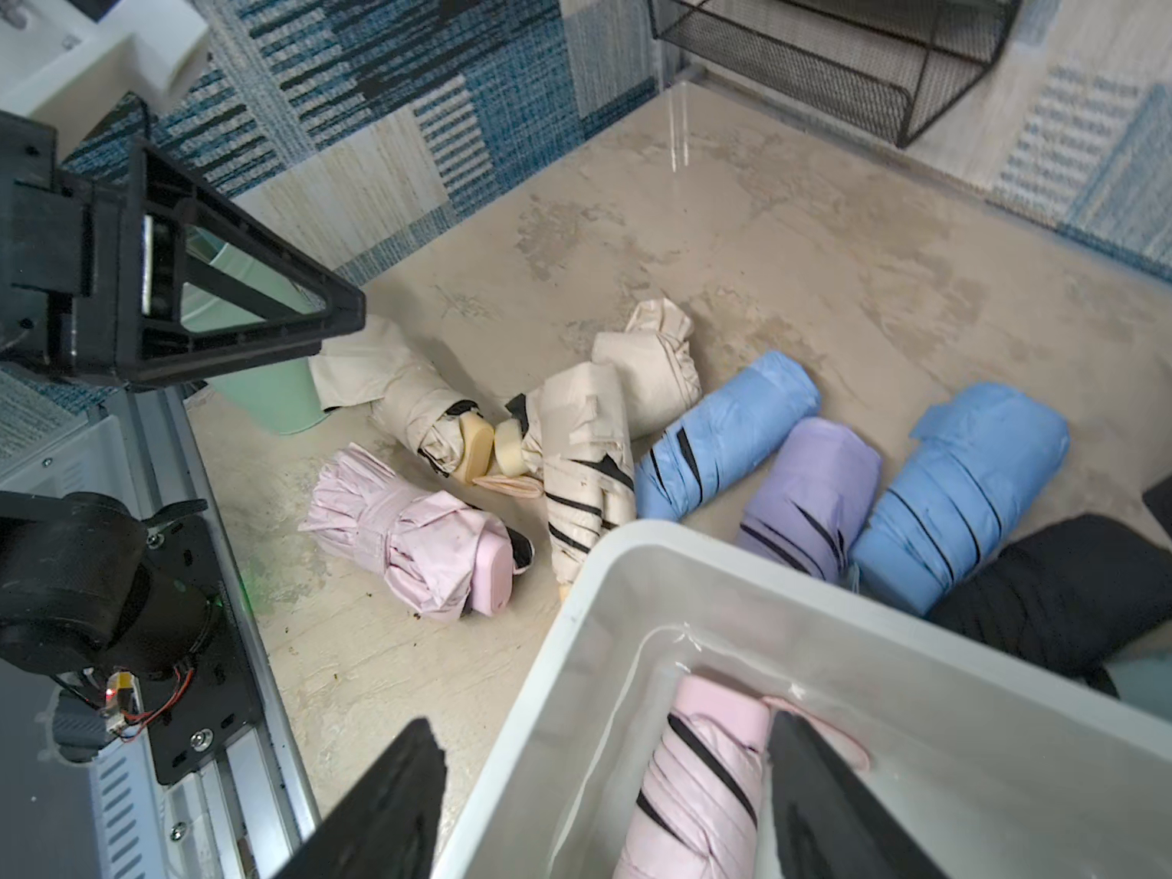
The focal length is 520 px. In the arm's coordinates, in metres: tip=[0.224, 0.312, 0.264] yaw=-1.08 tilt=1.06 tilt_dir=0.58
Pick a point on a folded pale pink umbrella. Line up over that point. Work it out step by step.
Folded pale pink umbrella: pixel (691, 795)
Where the gripper would land: (671, 800)
Error right in the picture ≈ 0.010 m
Error up in the picture ≈ 0.002 m
Picture right, in the arm's axes = (cos(yaw), sin(yaw)) = (cos(-1.08), sin(-1.08)) = (0.471, -0.882)
Picture up, in the arm's axes = (-sin(yaw), cos(yaw)) = (0.882, 0.471)
Move = error right × picture right + error up × picture up = 0.010 × (0.471, -0.882) + 0.002 × (0.882, 0.471) = (0.006, -0.008) m
Target = tip + move = (0.224, 0.312) + (0.006, -0.008) = (0.230, 0.304) m
Length of the move = √(0.006² + (-0.008)²) = 0.010 m
Lined up before moving (within 0.02 m)? 0.010 < 0.02, so yes
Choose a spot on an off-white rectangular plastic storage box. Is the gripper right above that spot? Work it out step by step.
Off-white rectangular plastic storage box: pixel (595, 588)
Where the gripper would land: (671, 800)
Error right in the picture ≈ -0.022 m
Error up in the picture ≈ 0.067 m
Picture right, in the arm's axes = (cos(yaw), sin(yaw)) = (cos(-1.08), sin(-1.08)) = (0.471, -0.882)
Picture up, in the arm's axes = (-sin(yaw), cos(yaw)) = (0.882, 0.471)
Move = error right × picture right + error up × picture up = -0.022 × (0.471, -0.882) + 0.067 × (0.882, 0.471) = (0.049, 0.051) m
Target = tip + move = (0.224, 0.312) + (0.049, 0.051) = (0.273, 0.363) m
Length of the move = √(0.049² + 0.051²) = 0.071 m
Lined up (within 0.02 m)? 0.071 ≥ 0.02, so no
